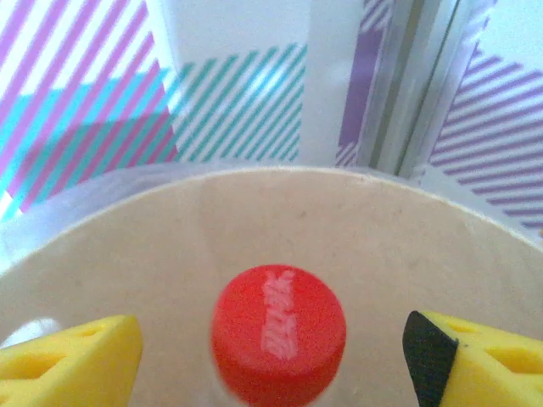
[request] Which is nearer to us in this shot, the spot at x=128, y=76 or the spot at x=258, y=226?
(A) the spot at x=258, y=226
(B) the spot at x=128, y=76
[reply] B
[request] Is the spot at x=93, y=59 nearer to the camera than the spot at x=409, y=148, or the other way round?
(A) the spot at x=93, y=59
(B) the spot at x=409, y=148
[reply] A
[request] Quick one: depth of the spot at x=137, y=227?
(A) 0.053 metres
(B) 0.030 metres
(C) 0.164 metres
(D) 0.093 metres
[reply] C
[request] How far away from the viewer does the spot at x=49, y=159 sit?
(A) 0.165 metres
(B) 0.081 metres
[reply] A
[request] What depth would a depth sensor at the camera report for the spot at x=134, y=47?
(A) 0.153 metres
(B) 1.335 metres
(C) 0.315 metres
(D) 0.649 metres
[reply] A
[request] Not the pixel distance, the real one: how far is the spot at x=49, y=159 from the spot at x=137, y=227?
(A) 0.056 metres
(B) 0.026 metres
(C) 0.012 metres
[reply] A
